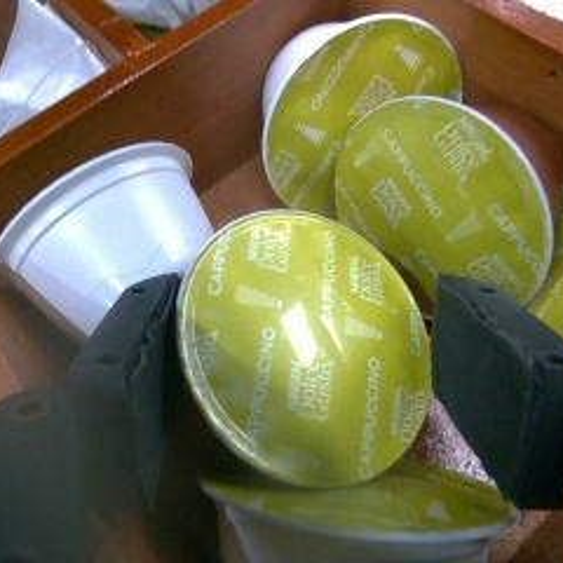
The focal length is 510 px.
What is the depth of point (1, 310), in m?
0.103
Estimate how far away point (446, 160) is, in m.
0.100
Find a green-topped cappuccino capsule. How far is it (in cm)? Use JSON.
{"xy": [306, 357], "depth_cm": 7.9}
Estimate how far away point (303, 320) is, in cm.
8.2
